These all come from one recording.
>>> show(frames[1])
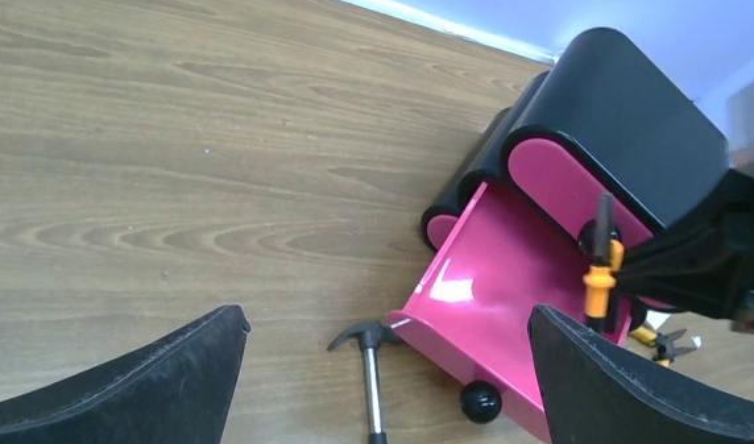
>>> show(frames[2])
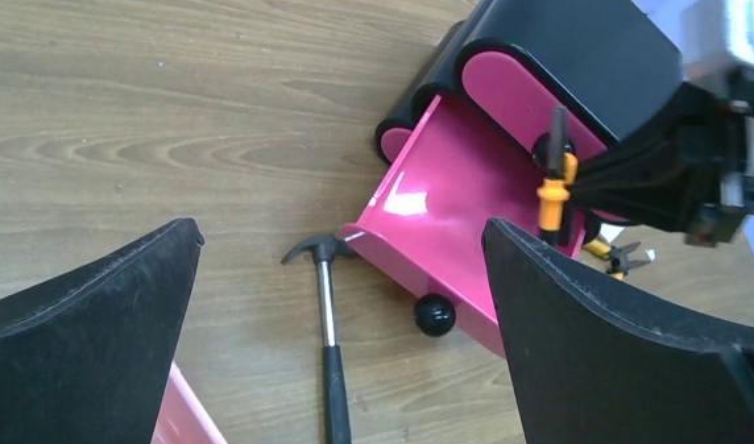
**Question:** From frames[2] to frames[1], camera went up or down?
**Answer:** up

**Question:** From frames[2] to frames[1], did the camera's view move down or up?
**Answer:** up

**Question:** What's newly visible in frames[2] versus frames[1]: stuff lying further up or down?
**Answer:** down

